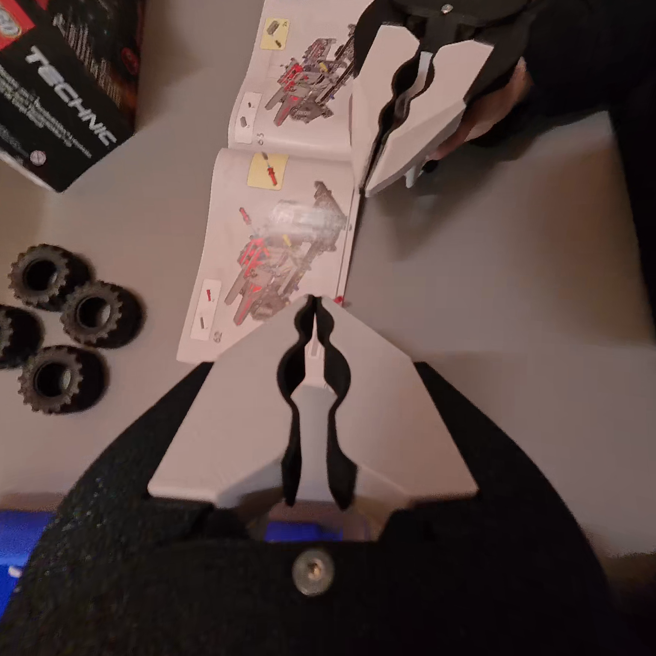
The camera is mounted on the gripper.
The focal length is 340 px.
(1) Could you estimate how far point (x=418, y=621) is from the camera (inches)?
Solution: approx. 1.8 inches
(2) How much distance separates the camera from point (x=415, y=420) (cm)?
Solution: approx. 7.9 centimetres
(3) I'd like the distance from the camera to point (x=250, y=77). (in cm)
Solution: approx. 33.2 centimetres
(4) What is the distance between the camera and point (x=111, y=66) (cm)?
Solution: approx. 29.6 centimetres
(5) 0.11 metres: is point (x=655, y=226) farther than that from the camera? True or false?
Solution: true
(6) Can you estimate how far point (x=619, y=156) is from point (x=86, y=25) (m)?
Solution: approx. 0.445 metres
